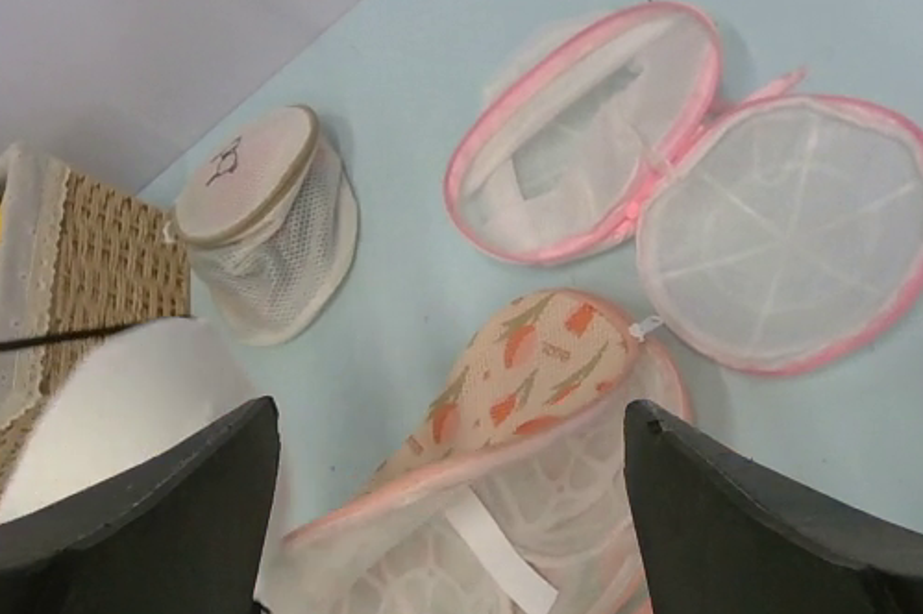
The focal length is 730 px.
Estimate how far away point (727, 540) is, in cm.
9.3
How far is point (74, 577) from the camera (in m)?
0.07
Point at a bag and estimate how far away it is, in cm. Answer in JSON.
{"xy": [785, 215], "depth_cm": 39.3}
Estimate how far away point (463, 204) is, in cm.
48.4
